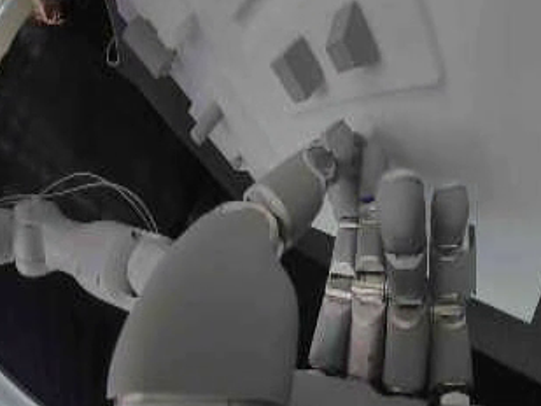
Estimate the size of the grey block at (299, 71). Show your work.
Physical size ≈ 2.1 cm
Edge pixels: (285, 49), (314, 93)
Apparent size = √((314 − 285)² + (93 − 49)²) = 53 px
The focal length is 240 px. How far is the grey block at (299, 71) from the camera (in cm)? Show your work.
Depth = focal length × physical size / apparent size = 240 × 2.1 / 53 = 9.5 cm
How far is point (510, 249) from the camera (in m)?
0.108
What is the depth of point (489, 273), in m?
0.136
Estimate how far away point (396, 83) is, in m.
0.085
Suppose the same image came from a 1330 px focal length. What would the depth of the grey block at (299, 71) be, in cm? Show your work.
Depth = focal length × physical size / apparent size = 1330 × 2.1 / 53 = 52.7 cm
